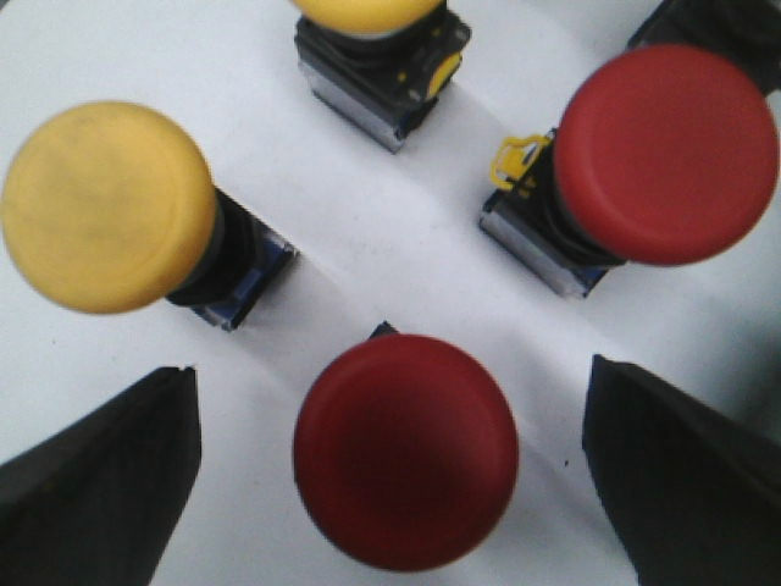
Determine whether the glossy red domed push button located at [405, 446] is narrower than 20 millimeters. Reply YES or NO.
NO

